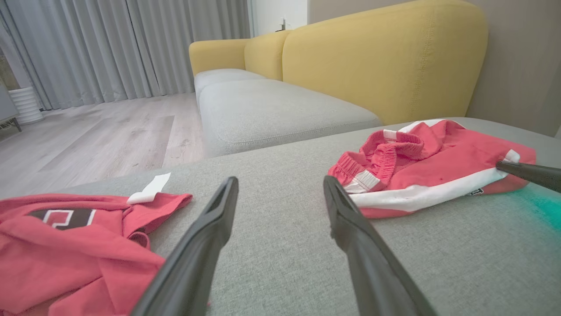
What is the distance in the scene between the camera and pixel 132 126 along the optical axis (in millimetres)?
1845

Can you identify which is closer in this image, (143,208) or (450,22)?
(143,208)

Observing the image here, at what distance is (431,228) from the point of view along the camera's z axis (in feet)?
0.686

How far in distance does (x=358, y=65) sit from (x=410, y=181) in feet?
2.395

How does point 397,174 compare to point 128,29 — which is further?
point 128,29

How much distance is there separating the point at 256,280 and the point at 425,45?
0.746 meters

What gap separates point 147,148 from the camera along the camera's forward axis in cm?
139.1

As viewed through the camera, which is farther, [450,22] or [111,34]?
[111,34]

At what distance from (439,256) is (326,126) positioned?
0.486m

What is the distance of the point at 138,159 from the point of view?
1.244 metres

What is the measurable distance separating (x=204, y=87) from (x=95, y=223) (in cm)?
134.8

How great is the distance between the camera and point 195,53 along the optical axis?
7.895ft

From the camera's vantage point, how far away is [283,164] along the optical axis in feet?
1.098

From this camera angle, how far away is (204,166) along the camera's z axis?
350 millimetres

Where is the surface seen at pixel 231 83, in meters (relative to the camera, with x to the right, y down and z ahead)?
(-0.295, -0.498, 1.264)

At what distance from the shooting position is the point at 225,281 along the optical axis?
0.170m

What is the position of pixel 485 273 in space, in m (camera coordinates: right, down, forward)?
(0.170, 0.088, 0.170)

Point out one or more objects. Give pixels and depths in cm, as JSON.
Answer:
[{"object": "yellow sofa", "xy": [386, 57], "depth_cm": 69.6}]
